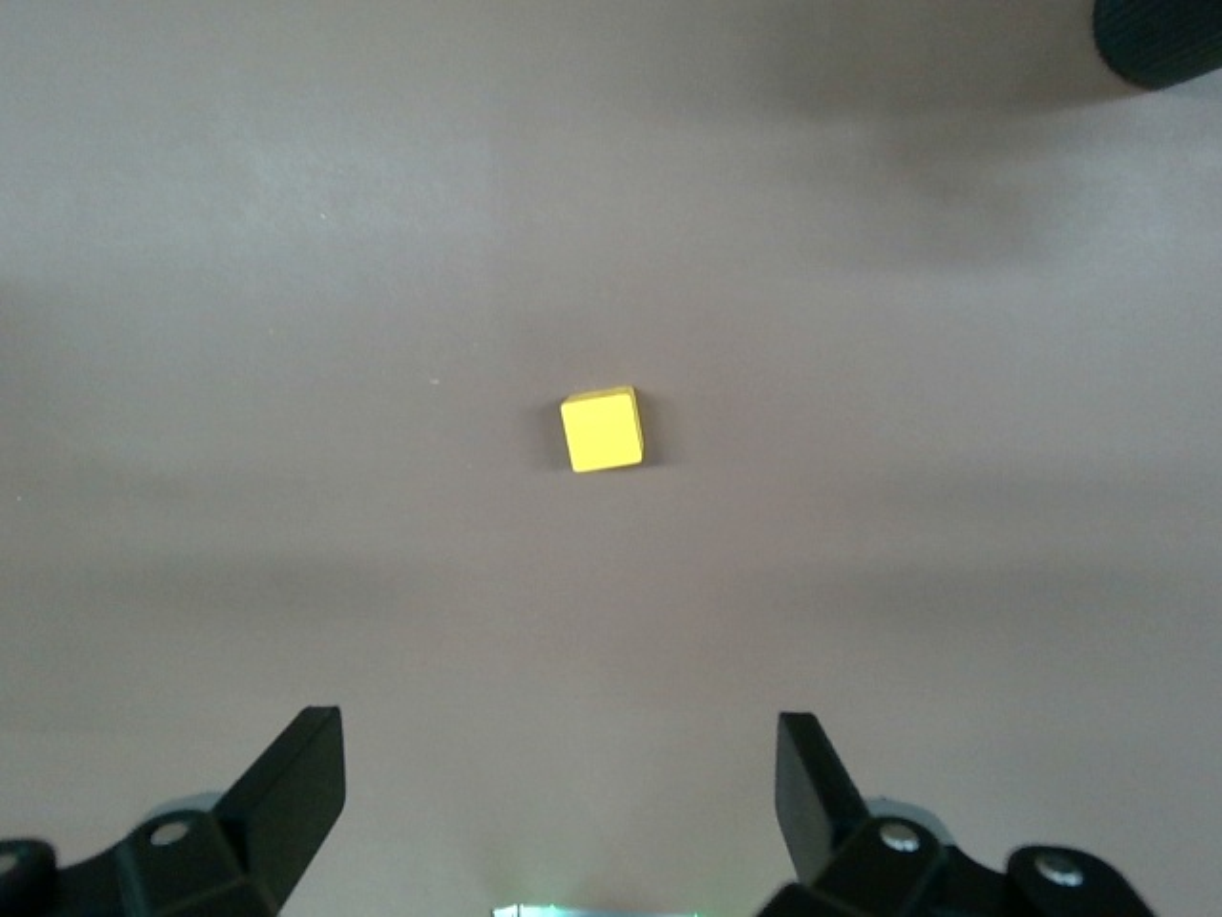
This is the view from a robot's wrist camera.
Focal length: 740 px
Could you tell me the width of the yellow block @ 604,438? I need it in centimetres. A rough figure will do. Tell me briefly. Best guess: 5 centimetres.
